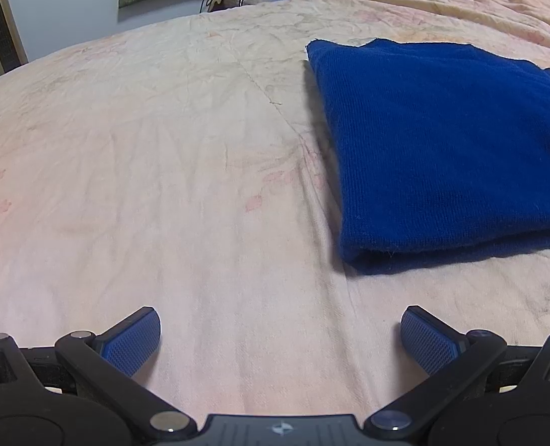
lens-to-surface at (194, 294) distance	18 centimeters.
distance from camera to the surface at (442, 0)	50 centimeters.
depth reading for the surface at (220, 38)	48 centimeters.
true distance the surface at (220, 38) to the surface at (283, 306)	44 centimeters.
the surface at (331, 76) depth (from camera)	25 centimeters.
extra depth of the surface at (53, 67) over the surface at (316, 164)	30 centimeters.
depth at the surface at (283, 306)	17 centimeters.
